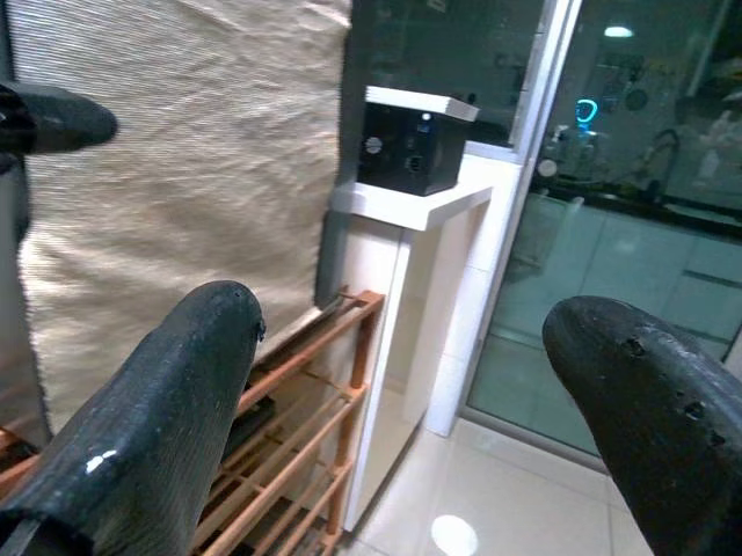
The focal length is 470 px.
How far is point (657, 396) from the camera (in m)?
0.07
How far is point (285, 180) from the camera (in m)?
0.43
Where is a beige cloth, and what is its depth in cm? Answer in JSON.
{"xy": [210, 188], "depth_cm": 34.9}
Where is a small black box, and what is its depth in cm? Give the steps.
Location: (413, 145)
Edge pixels: (402, 192), (423, 94)
Size in the image = sqrt((423 - 402)**2 + (192 - 94)**2) = 100 px
True size ~ 15.6 cm
Distance = focal length * true size / size in the image = 470 * 15.6 / 100 = 73.3 cm
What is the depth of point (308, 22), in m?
0.41
